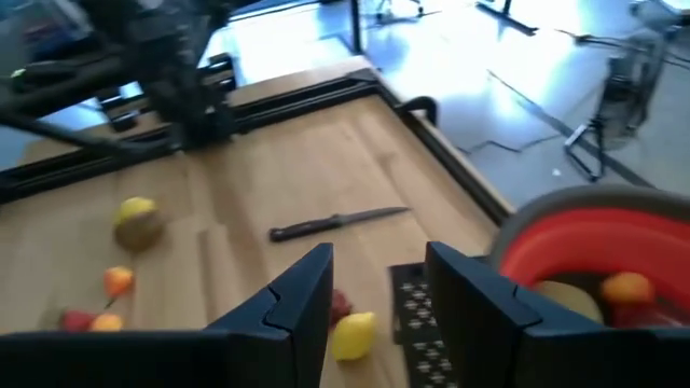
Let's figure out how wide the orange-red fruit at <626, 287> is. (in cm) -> 2.3 cm
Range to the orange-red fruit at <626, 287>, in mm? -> 253 mm
